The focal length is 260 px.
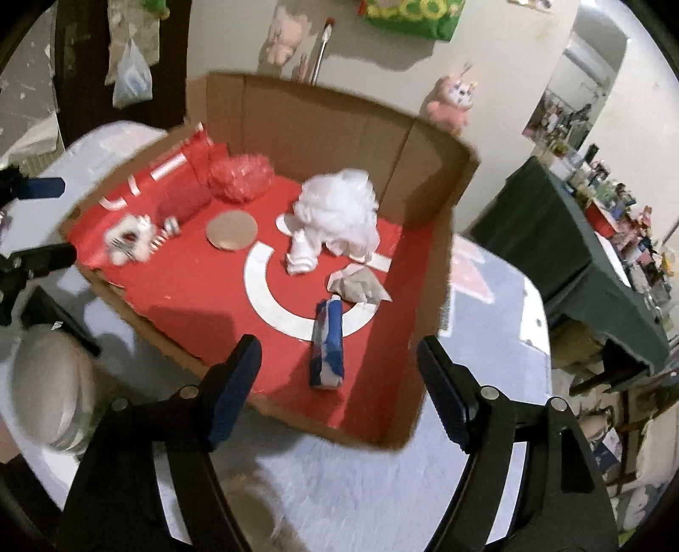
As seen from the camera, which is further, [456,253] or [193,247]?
[456,253]

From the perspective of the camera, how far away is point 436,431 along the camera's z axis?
186 millimetres

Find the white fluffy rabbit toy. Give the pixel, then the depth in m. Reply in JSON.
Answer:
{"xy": [127, 240], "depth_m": 0.205}

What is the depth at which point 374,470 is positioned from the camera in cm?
16.0

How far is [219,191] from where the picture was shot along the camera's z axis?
273 millimetres

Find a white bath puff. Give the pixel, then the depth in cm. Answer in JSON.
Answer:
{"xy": [340, 212], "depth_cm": 24.0}

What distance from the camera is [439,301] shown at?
0.592 ft

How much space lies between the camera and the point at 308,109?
0.258 m

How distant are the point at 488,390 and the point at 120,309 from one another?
0.769 ft

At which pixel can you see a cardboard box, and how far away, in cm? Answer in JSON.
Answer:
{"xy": [323, 123], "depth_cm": 26.6}

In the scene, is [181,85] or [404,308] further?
[181,85]

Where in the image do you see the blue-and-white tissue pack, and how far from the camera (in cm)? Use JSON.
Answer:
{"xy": [327, 344], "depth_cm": 19.4}

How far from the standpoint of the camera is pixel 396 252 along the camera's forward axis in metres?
0.298

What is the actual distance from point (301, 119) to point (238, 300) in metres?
0.215

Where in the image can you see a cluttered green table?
(594, 238)

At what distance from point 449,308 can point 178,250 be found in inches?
11.61

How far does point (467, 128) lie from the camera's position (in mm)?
886

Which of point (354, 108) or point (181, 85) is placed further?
point (181, 85)

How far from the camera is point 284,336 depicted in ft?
0.691

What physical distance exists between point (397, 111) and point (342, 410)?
11.03 inches

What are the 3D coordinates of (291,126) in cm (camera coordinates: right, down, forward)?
(-5.6, -17.5, 28.0)

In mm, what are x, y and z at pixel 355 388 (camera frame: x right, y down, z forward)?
(15, 94, 195)
